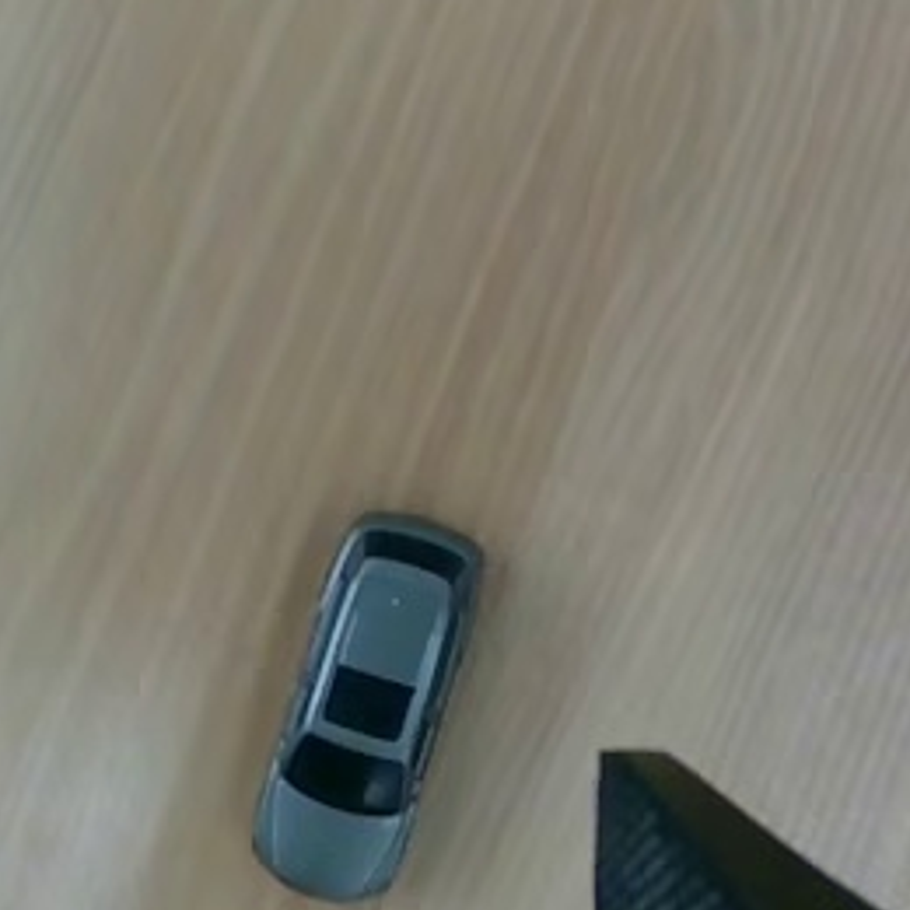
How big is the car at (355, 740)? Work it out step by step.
Physical span: about 6.7 cm
Opposite edges: (313, 892), (419, 518)
Span in the image = sqrt((419 - 313)^2 + (892 - 518)^2) = 389 px
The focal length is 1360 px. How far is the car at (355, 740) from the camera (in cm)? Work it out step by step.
Depth = focal length * physical span / span in the image = 1360 * 6.7 / 389 = 23.4 cm
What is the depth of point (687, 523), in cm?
25.2
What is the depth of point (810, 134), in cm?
25.5
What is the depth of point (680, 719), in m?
0.25
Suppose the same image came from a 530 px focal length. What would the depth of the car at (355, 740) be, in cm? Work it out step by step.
Depth = focal length * physical span / span in the image = 530 * 6.7 / 389 = 9.1 cm
